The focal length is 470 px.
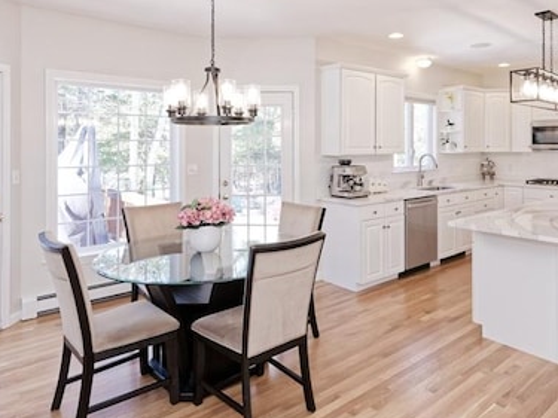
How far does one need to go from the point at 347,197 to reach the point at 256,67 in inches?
63.9

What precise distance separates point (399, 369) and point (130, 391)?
5.23 feet

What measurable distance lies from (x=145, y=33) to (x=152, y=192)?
150 cm

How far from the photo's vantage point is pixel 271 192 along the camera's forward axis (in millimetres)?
4913

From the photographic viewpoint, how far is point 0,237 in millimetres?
3856

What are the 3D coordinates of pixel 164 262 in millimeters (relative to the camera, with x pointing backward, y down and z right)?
(-2844, 306, -655)

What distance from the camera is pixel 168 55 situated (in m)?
4.62

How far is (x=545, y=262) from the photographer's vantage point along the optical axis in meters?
3.00

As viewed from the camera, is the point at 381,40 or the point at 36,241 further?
the point at 381,40

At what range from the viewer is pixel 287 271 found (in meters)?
2.33

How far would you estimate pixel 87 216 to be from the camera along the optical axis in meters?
4.40

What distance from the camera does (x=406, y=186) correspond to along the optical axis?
5.81 m

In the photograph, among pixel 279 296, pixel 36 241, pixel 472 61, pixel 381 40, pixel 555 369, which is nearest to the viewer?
pixel 279 296

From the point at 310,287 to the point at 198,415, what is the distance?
895 millimetres

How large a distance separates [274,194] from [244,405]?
9.23 feet

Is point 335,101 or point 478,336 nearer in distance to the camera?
point 478,336

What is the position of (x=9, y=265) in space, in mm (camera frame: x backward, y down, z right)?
(-3951, 433, -2096)

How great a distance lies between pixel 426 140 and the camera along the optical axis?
6.24 metres

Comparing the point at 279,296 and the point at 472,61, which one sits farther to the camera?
the point at 472,61

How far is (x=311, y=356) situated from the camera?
10.7 ft

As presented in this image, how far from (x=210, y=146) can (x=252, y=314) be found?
2.82m

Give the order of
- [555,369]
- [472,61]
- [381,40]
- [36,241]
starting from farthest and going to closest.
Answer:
[472,61] → [381,40] → [36,241] → [555,369]

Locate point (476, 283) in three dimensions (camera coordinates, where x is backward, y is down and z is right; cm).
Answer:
(-345, 55, 149)
